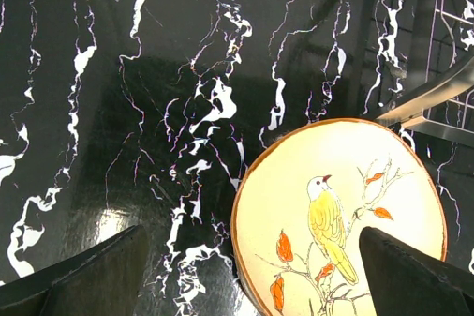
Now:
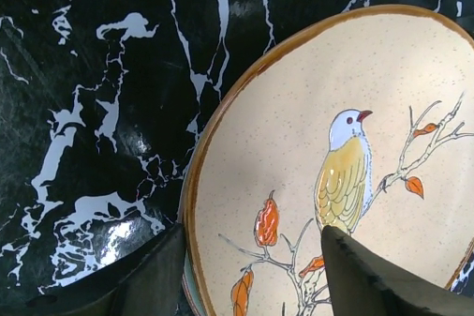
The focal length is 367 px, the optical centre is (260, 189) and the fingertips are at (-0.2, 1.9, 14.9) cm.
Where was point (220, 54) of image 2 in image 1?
[243, 167]
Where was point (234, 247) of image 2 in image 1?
[266, 262]
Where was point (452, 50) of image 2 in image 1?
[367, 132]
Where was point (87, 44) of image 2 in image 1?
[183, 177]
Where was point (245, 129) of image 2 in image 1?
[256, 198]
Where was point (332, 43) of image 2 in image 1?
[292, 146]
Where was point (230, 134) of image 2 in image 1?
[247, 200]
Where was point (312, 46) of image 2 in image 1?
[278, 152]
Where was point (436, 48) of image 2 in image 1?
[357, 133]
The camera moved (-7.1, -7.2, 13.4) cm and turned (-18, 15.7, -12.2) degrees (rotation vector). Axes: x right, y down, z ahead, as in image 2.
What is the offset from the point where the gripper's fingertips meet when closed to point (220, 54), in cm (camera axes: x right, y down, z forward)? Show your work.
Same point in image 1: (243, 167)
Lens distortion: small
With the camera's turn undone = (243, 167) rotated by (18, -15.7, 12.2) degrees = (152, 25)
Parallax in x = 152 - 220 = -68 px
Pixels from centre = 152 - 260 = -108 px
Depth = (focal length · move right - pixels from centre · move ahead) / parallax = (367 · (-7.1) - (-108) · 13.4) / (-68) = (-2605.7 - (-1447.2)) / (-68) = -1158.5 / (-68) = 17.0 cm
Right of the camera = (x - centre x) · depth / focal length = (220 - 260) · 17.0 / 367 = -1.9 cm
Down from the camera = (y - centre y) · depth / focal length = (54 - 189) · 17.0 / 367 = -6.3 cm
Offset = (right, down, depth) - fingertips = (-1.9, -6.3, 17.0) - (-0.2, 1.9, 14.9) = (-1.7, -8.2, 2.1) cm
Is that point where the fingertips would close? no
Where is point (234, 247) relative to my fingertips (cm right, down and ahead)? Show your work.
Same point in image 1: (266, 262)
Lens distortion: small
With the camera's turn undone = (266, 262) rotated by (18, -15.7, 12.2) degrees = (160, 135)
Parallax in y = 135 - 247 = -112 px
Pixels from centre = 135 - 189 = -54 px
Depth = (focal length · move down - pixels from centre · move ahead) / parallax = (367 · (-7.2) - (-54) · 13.4) / (-112) = (-2642.4 - (-723.6)) / (-112) = -1918.8 / (-112) = 17.1 cm
Right of the camera = (x - centre x) · depth / focal length = (234 - 260) · 17.1 / 367 = -1.2 cm
Down from the camera = (y - centre y) · depth / focal length = (247 - 189) · 17.1 / 367 = 2.7 cm
Offset = (right, down, depth) - fingertips = (-1.2, 2.7, 17.1) - (-0.2, 1.9, 14.9) = (-1.0, 0.8, 2.2) cm
Is that point where the fingertips would close? no
